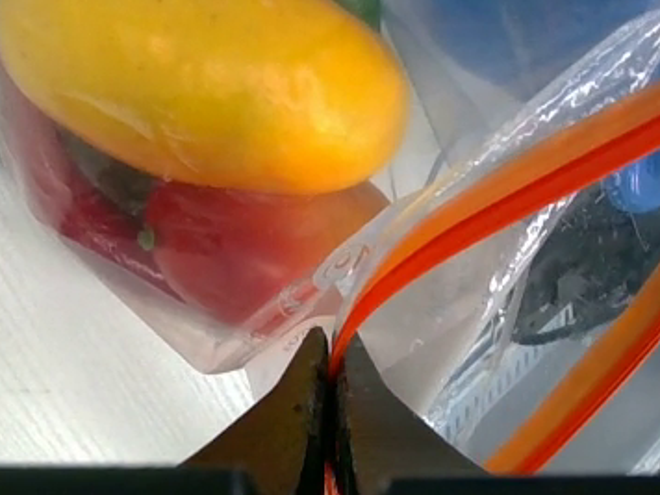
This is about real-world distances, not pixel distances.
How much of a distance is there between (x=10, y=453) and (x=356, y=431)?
246mm

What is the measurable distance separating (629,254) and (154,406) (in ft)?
1.145

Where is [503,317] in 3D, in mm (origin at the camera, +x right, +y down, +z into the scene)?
(117, 46, 496)

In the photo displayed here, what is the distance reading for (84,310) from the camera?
0.952 ft

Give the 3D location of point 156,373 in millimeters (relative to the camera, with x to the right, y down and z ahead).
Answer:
(-78, 55, 328)

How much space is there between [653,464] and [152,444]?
821 mm

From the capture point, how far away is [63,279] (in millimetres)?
279

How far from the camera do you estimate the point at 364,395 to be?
10.8cm

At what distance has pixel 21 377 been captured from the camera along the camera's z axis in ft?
0.931

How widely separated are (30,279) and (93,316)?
0.108 ft

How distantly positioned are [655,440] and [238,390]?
729mm

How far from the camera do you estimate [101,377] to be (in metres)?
0.309

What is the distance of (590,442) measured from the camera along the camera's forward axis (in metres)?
0.759

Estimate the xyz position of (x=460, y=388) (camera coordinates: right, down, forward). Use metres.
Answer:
(0.090, 0.096, 0.508)

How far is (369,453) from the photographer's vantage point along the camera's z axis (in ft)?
0.285

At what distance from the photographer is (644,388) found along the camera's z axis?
79.9cm

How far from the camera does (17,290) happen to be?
0.268 m
